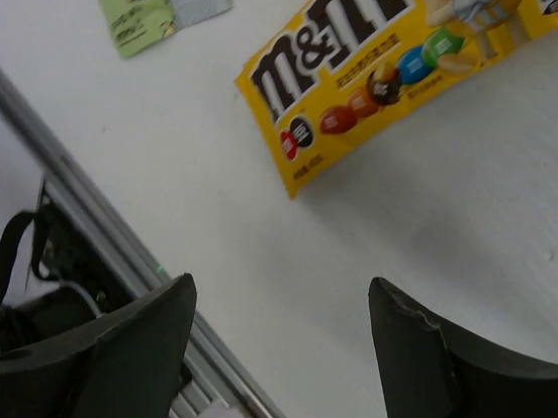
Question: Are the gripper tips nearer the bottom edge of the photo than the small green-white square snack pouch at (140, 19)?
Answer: Yes

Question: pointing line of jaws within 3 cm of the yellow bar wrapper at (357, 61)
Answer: No

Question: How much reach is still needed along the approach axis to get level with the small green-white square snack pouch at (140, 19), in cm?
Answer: 14.0 cm

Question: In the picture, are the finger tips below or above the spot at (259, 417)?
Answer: Above

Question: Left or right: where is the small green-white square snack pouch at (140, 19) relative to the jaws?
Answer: Left

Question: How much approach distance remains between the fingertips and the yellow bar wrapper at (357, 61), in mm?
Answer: 55 mm

